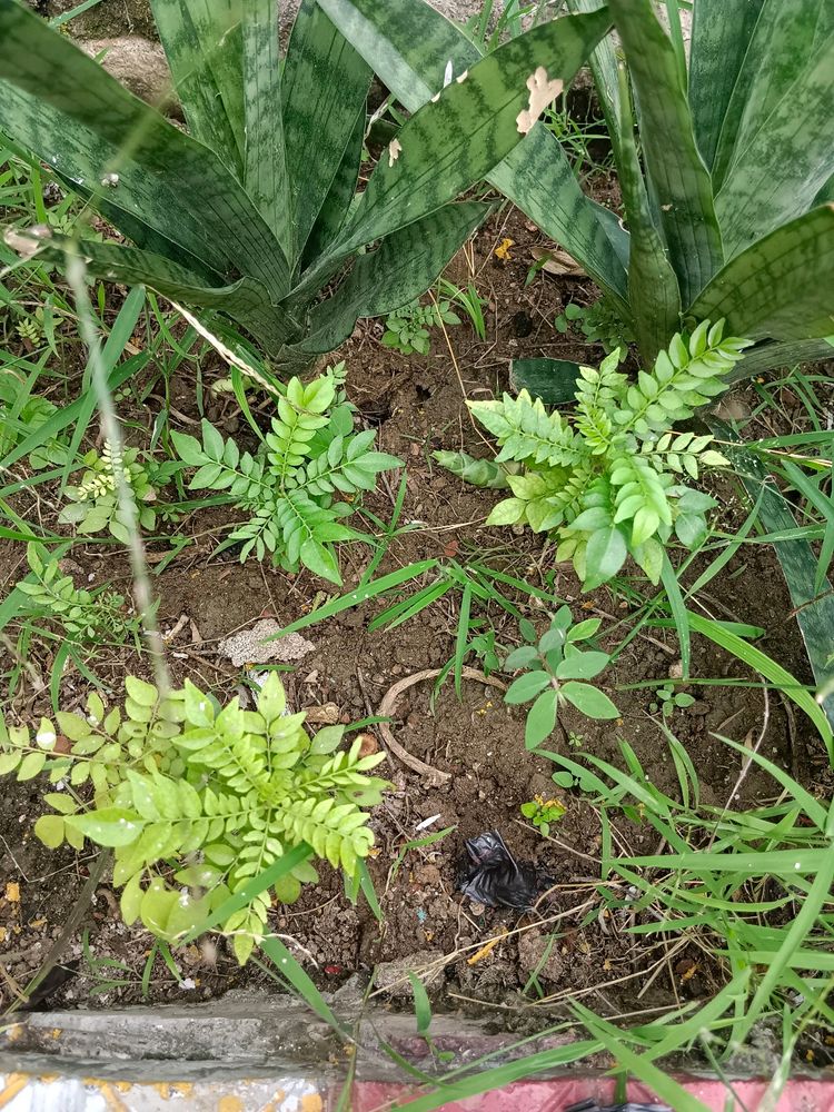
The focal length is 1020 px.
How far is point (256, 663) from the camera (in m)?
0.773
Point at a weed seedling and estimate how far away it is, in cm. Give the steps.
Position in the image: (557, 674)
Edges: (535, 747), (569, 607)
Span in pixels = sqrt((569 - 535)^2 + (747 - 607)^2) = 144 px
Actual span ≈ 9.4 cm
Depth = focal length * actual span / span in pixels = 1020 * 9.4 / 144 = 66.6 cm
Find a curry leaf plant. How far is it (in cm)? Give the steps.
Position in the image: (611, 458)
Edges: (488, 523), (744, 347)
Span in pixels = sqrt((744 - 488)^2 + (523 - 347)^2) = 311 px
Actual span ≈ 19.7 cm
Depth = focal length * actual span / span in pixels = 1020 * 19.7 / 311 = 64.6 cm
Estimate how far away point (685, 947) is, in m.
0.720
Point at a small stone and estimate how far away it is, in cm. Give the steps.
Position in the image: (264, 646)
Edges: (217, 647), (314, 645)
Span in pixels = sqrt((314 - 217)^2 + (647 - 645)^2) = 97 px
Actual span ≈ 7.4 cm
Depth = focal length * actual span / span in pixels = 1020 * 7.4 / 97 = 77.8 cm
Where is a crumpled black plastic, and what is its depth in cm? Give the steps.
Position in the image: (497, 874)
Edges: (466, 847), (533, 903)
Span in pixels = sqrt((533 - 466)^2 + (903 - 847)^2) = 87 px
Actual span ≈ 6.2 cm
Depth = focal length * actual span / span in pixels = 1020 * 6.2 / 87 = 72.7 cm
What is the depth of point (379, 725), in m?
0.767
